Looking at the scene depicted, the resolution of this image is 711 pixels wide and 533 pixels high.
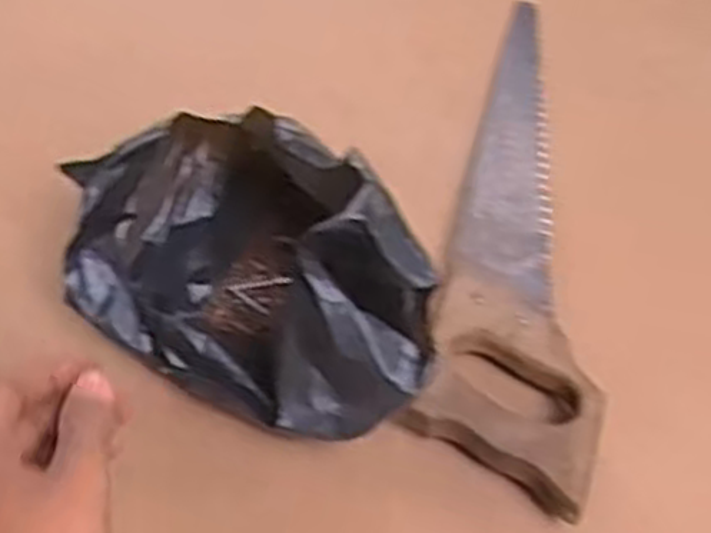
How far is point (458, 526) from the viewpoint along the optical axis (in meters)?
0.538

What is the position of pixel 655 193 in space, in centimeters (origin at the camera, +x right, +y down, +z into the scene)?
(19.5, -4.6, 72.8)

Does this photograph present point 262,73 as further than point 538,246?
Yes

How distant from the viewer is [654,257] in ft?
2.215

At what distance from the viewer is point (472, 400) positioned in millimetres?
555

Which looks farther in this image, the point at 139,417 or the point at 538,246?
the point at 538,246

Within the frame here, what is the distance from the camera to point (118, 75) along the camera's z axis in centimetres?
72.7

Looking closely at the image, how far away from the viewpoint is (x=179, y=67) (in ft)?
2.432

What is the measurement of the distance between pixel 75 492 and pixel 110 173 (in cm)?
22.6

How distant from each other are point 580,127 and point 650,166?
54mm

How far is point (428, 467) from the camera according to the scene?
21.78 inches

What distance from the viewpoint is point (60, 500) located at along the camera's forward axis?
374 mm

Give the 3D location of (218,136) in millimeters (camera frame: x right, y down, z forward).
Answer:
(-83, -77, 634)

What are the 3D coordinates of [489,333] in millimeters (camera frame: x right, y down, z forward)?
(72, 38, 590)

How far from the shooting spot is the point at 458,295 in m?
0.609

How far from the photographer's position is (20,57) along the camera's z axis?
717 mm

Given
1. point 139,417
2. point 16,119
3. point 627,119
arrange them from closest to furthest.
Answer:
point 139,417 < point 16,119 < point 627,119

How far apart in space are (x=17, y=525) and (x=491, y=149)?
1.436 feet

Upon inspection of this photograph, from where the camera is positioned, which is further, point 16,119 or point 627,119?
point 627,119

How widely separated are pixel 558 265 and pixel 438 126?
13.7 centimetres

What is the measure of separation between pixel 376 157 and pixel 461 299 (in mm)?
148

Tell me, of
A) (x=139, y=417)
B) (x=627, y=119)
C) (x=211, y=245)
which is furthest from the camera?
(x=627, y=119)

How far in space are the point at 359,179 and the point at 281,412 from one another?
123 mm
